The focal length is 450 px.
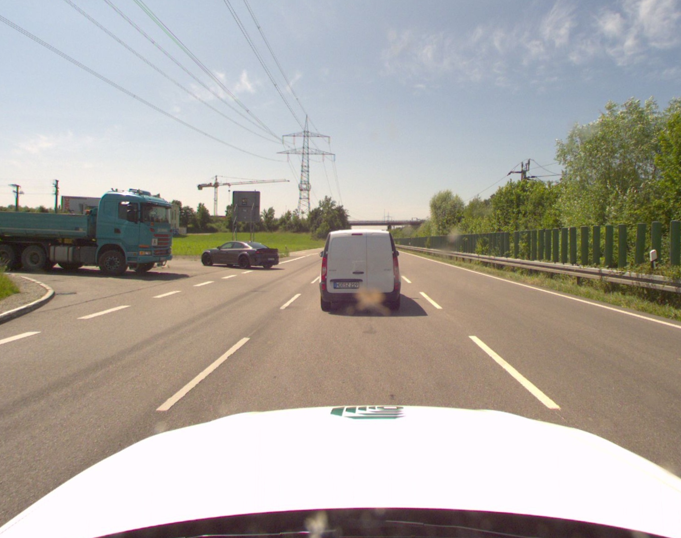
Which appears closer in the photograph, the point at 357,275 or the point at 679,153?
the point at 357,275

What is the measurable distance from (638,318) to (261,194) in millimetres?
32502

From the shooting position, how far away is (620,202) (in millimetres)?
15242

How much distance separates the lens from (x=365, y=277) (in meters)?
9.26

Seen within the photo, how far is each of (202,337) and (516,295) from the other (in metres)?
8.49

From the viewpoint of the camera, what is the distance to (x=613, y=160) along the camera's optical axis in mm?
19332

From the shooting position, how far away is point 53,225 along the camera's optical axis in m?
18.5

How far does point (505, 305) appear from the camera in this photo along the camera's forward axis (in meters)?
10.2

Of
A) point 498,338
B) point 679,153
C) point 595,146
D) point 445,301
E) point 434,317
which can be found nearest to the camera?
point 498,338

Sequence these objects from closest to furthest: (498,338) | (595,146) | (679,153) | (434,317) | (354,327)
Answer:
(498,338) → (354,327) → (434,317) → (679,153) → (595,146)

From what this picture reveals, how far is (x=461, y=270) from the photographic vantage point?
74.2 ft

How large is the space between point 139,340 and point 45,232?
14.6 meters

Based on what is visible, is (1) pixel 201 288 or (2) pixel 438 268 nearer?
(1) pixel 201 288

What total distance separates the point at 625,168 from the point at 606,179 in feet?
3.65

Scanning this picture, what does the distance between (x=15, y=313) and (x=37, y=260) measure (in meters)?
11.1

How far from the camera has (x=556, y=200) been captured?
911 inches

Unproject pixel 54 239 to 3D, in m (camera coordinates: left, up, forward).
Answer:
(11.89, 1.27, 19.23)

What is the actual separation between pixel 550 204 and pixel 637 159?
6.60m

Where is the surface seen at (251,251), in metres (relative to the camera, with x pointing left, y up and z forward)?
(4.64, 0.98, 23.98)

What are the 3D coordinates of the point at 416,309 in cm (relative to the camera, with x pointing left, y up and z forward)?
(-166, -84, 961)

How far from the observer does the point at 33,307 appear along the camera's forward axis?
1038 cm

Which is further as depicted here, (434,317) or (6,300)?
(6,300)

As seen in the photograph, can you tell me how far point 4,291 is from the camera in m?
12.0
